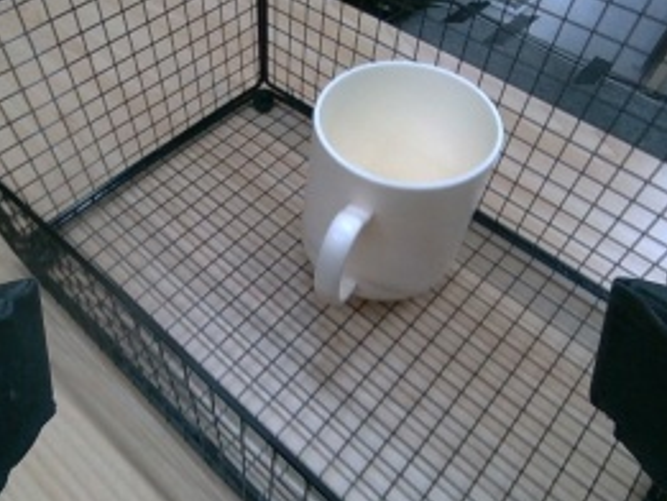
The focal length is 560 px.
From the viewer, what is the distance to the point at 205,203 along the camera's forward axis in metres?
0.335

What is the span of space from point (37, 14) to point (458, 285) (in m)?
0.412

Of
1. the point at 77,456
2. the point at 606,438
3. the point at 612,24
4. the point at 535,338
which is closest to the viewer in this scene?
the point at 77,456

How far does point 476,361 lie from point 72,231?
0.236m

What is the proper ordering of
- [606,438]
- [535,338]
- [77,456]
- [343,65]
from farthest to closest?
[343,65]
[535,338]
[606,438]
[77,456]

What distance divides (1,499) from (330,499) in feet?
0.564

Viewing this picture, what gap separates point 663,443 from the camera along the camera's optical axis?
3.10 inches

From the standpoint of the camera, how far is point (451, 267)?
0.293m

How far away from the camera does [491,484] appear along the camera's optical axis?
25.1 cm

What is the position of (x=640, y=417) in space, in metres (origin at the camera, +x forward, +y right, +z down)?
(0.082, 0.042, 0.023)

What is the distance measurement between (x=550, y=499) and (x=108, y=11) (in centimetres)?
47.0

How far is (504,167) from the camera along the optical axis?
0.369 m

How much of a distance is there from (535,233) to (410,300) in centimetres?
8.8

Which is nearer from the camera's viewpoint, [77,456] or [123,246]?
[77,456]

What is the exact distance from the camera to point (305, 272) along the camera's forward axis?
0.309 meters

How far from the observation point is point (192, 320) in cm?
28.6

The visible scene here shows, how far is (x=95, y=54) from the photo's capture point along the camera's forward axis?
41.6cm

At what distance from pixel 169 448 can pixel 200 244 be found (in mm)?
117

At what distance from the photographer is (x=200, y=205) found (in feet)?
1.091

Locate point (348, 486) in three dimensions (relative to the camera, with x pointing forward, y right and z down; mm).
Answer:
(244, 6, 104)

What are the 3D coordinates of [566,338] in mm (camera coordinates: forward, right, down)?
(298, 118, 45)

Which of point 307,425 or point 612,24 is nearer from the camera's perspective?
point 307,425

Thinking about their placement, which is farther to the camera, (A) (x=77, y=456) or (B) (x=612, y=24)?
(B) (x=612, y=24)
